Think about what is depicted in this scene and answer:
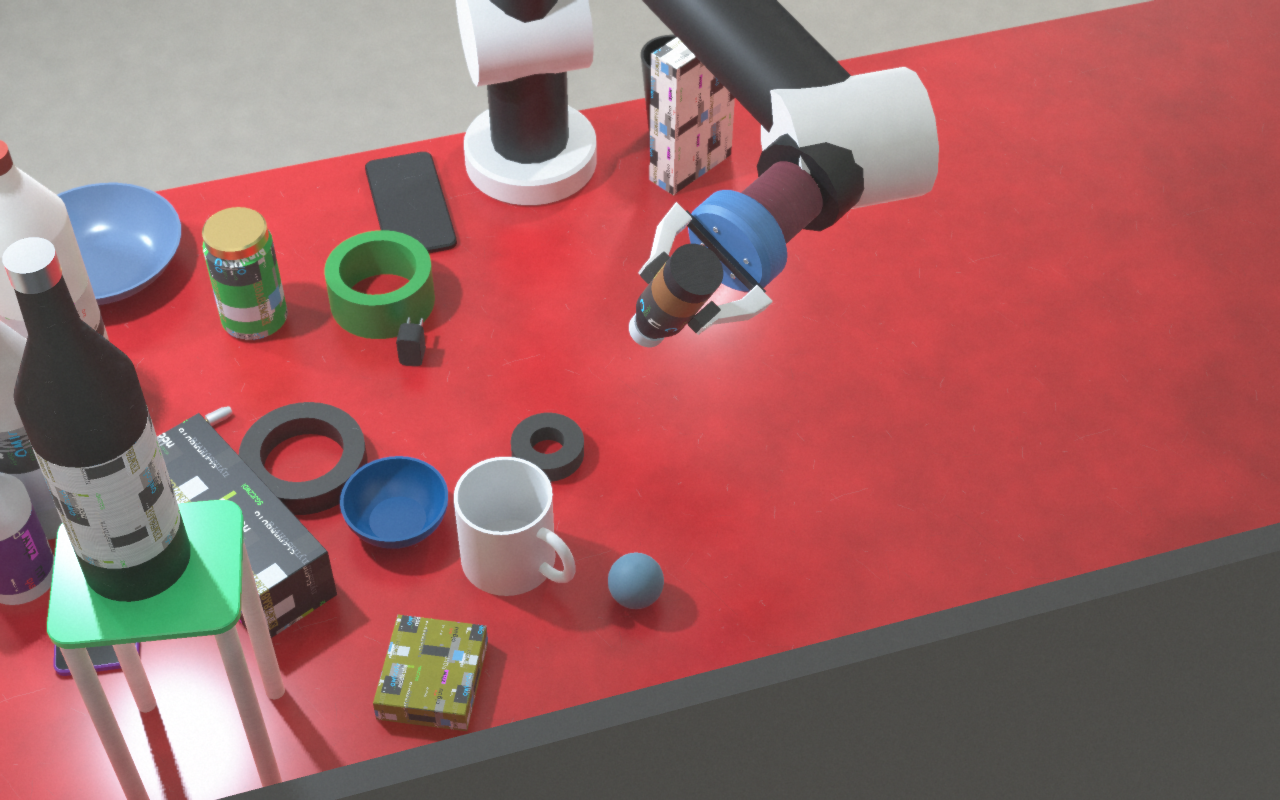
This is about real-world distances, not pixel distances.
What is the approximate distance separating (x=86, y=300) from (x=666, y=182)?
24.32 inches

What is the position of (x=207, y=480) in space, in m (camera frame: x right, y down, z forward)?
(-0.377, 0.070, 1.532)

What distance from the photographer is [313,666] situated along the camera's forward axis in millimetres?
1486

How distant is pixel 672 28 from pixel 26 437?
0.64 metres

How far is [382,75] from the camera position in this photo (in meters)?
3.44

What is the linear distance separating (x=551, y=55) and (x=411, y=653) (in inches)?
24.49

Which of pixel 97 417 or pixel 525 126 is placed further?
pixel 525 126

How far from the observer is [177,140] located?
331.0cm

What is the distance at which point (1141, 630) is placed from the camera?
1.16m

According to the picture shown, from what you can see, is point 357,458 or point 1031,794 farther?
point 357,458

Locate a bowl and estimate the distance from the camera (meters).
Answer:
[394, 501], 1.596 meters

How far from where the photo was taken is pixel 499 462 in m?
1.52

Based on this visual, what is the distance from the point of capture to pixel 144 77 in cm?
343.0

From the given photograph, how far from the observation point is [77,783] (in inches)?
55.61

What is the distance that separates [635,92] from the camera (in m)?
3.41

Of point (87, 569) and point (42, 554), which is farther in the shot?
point (42, 554)

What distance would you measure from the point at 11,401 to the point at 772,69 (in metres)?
0.68

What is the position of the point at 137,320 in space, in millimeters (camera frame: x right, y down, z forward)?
(-499, -79, 1746)
